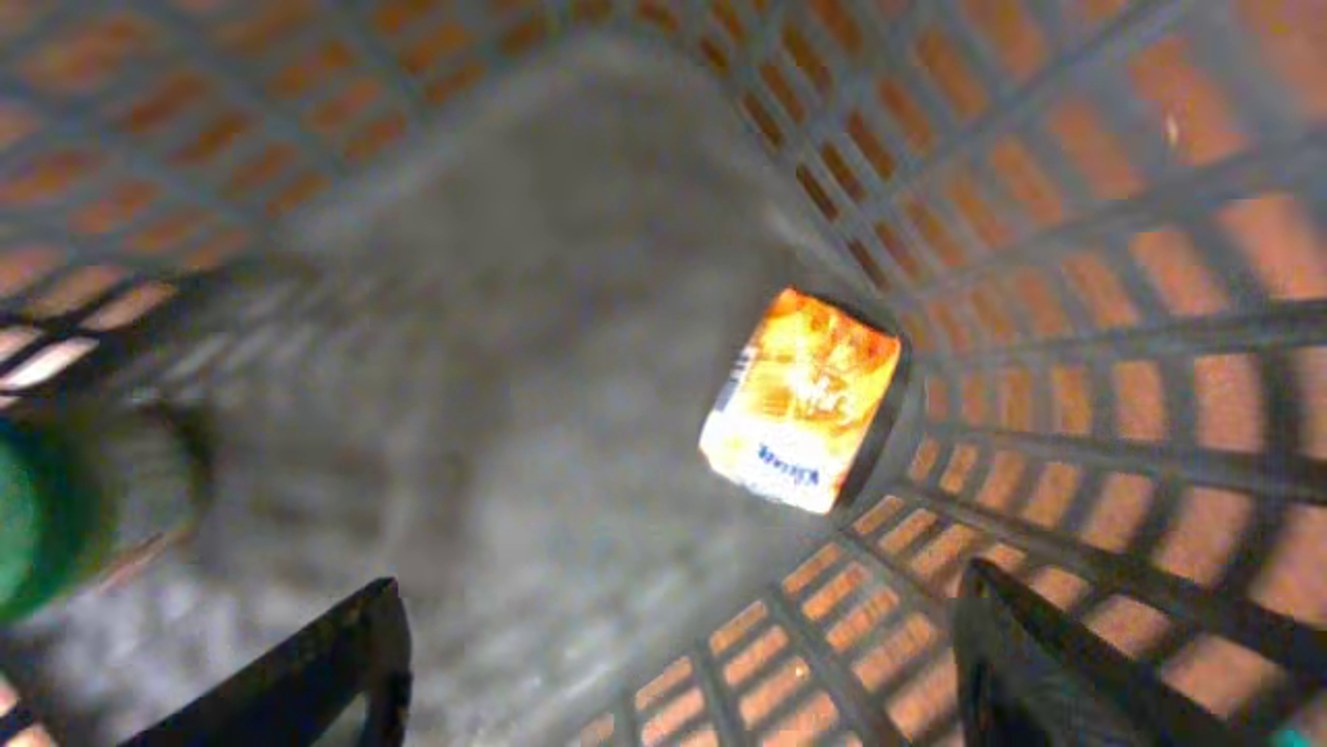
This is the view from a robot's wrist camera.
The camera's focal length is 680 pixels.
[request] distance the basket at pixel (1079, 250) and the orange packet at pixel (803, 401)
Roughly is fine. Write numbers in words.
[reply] Eleven centimetres
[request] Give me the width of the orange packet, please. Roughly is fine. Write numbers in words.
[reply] Six centimetres
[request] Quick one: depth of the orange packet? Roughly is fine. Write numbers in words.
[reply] Twenty-six centimetres
